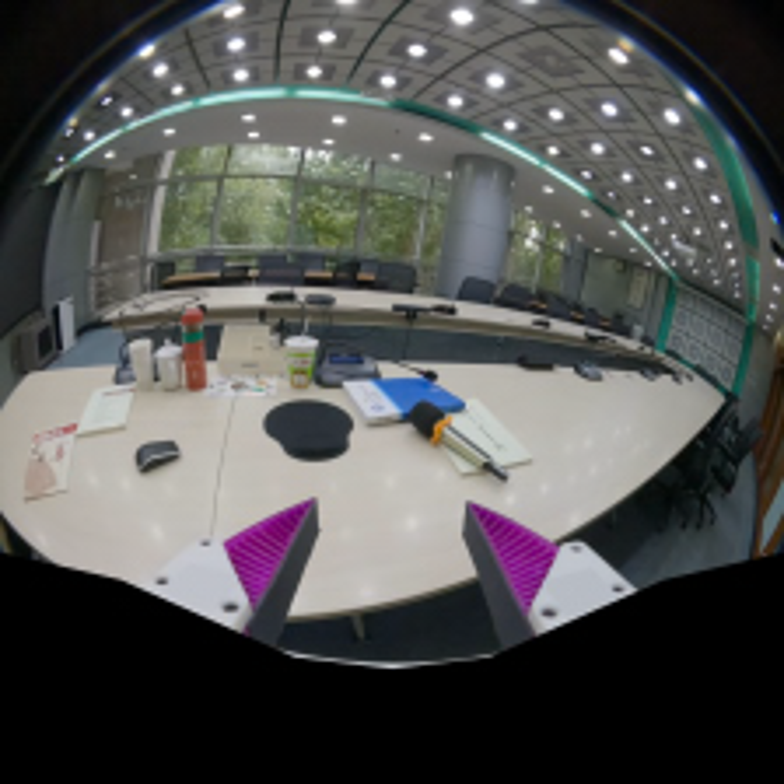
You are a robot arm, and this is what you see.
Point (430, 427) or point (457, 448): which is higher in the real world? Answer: point (430, 427)
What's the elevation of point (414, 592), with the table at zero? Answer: 0.0 centimetres
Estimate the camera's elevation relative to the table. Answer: 39.5 centimetres
